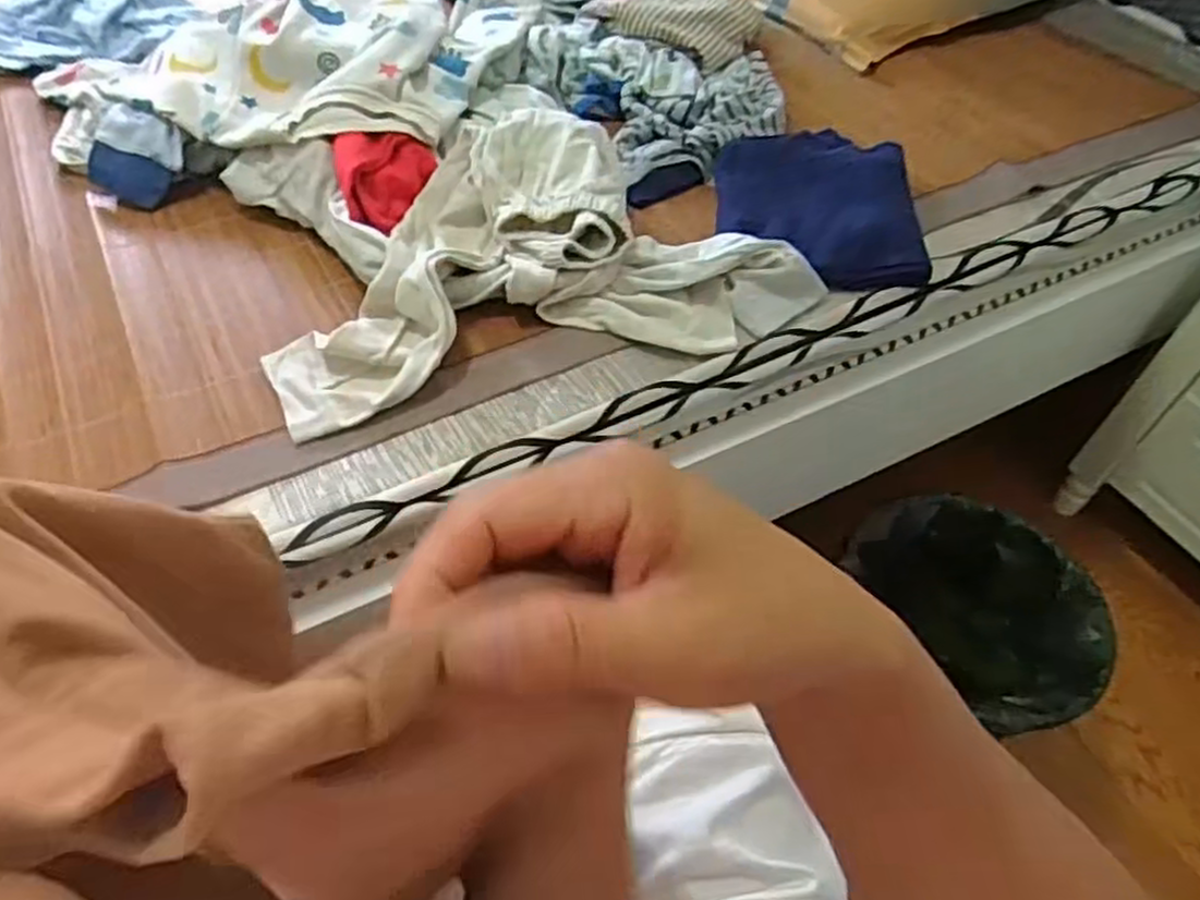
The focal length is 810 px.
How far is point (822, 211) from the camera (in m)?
0.715
